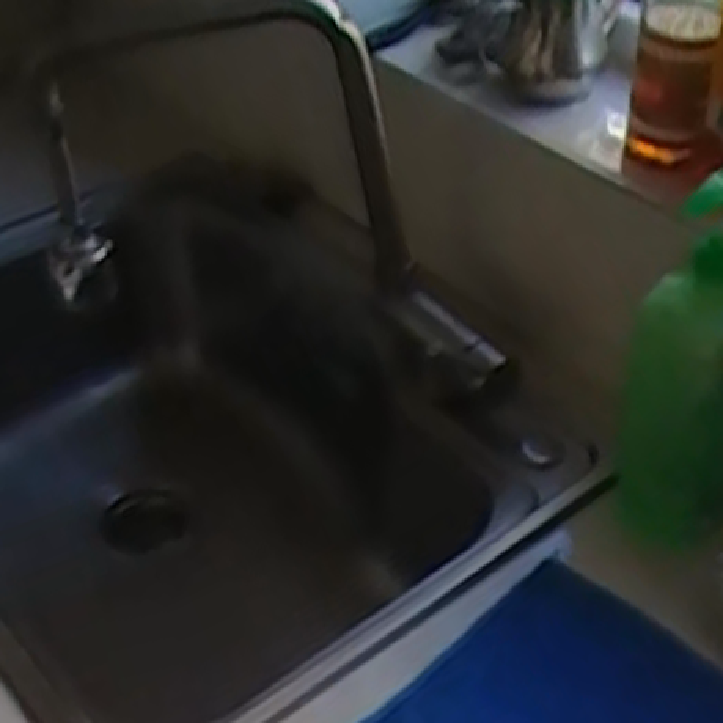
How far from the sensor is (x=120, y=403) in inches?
47.70

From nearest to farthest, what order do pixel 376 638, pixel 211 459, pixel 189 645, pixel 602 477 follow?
1. pixel 376 638
2. pixel 602 477
3. pixel 189 645
4. pixel 211 459

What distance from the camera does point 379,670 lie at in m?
0.767

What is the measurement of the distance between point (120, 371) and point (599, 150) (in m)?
0.527

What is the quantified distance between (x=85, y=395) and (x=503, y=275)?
44.5 centimetres

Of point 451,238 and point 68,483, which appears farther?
point 68,483

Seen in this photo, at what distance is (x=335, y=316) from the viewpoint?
1.153 metres

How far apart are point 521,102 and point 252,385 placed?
15.66 inches

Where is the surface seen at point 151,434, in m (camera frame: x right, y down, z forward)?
(-0.201, 0.069, 1.183)

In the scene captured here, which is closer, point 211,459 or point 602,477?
point 602,477

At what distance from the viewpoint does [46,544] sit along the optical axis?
3.762 feet

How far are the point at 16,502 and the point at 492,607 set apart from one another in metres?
0.532

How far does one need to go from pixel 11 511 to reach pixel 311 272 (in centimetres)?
35.8

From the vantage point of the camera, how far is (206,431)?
1.167 meters

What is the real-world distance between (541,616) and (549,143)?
385 mm

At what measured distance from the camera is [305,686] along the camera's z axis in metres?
0.751

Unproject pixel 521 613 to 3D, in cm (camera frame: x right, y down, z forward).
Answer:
(10.3, 16.2, 79.4)

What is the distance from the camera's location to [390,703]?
2.433 ft

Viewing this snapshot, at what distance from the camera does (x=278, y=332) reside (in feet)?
3.935

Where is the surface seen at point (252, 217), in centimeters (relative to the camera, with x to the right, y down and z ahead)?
(-11.0, -14.6, 123.0)

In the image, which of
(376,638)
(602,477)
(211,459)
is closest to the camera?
(376,638)

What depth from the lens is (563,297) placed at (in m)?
1.010

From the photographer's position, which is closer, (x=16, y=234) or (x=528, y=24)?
(x=528, y=24)
